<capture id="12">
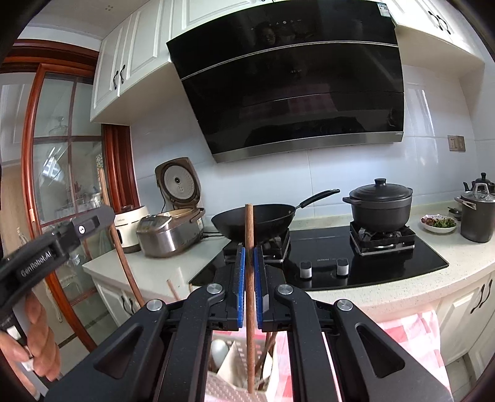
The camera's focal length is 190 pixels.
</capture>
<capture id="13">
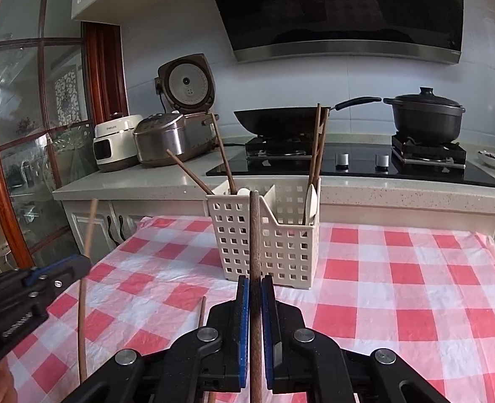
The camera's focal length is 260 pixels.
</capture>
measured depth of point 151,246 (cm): 54.3
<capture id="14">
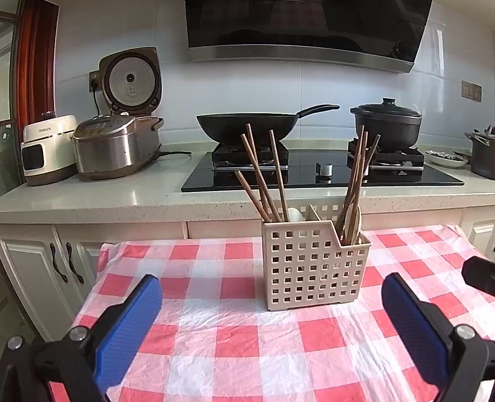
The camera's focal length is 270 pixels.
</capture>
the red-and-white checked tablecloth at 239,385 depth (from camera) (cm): 25.2
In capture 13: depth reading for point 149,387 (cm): 6.0
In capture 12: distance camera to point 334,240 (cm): 67.2
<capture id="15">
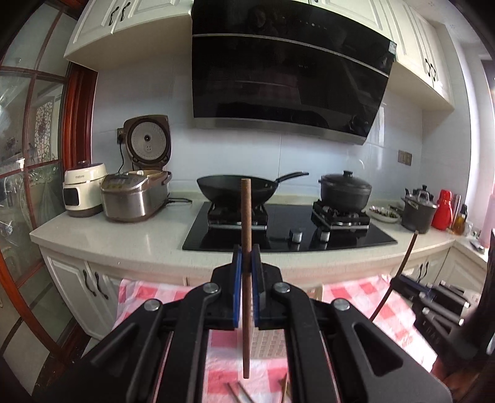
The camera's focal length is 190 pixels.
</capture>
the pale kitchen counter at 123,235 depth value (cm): 55.5
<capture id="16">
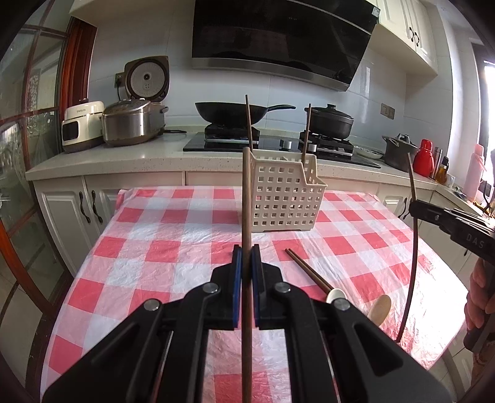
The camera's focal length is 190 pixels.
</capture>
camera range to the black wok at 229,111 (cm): 64.1
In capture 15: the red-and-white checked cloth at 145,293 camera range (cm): 43.3
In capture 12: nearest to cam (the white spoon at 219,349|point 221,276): point 221,276
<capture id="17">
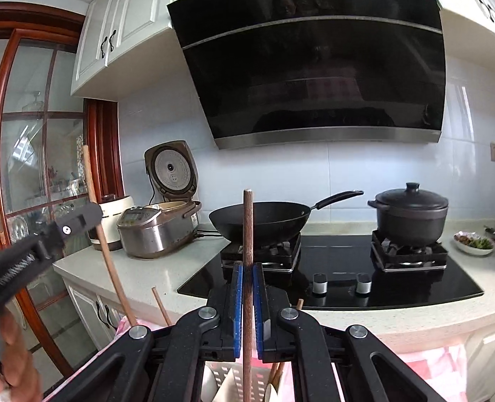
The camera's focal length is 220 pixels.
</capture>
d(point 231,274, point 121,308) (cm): 38.0
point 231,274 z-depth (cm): 58.2
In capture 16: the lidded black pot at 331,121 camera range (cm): 70.8
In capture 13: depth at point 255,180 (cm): 40.9
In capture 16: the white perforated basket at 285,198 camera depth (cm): 34.9
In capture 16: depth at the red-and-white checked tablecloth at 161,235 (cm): 33.6
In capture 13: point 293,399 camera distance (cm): 20.0
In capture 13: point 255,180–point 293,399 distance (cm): 31.1
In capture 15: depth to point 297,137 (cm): 95.1
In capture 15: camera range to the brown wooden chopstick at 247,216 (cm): 12.4
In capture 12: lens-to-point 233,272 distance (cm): 9.1
